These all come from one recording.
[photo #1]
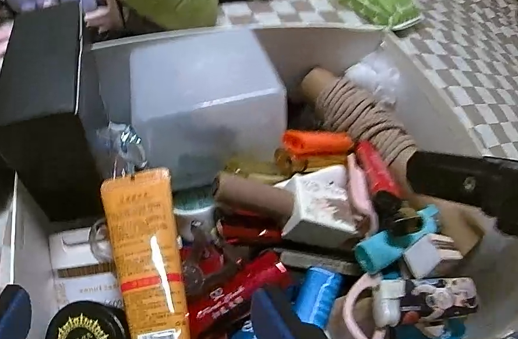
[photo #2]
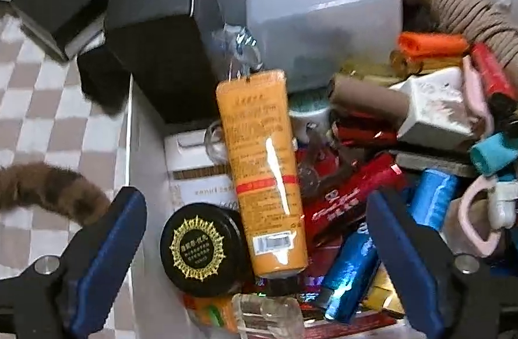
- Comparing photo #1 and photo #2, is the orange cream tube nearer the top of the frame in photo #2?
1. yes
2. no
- 1
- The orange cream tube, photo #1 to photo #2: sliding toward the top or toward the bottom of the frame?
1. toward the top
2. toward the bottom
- 1
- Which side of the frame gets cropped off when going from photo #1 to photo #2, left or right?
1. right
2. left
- 1
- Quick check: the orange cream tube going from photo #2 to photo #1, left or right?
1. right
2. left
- 2
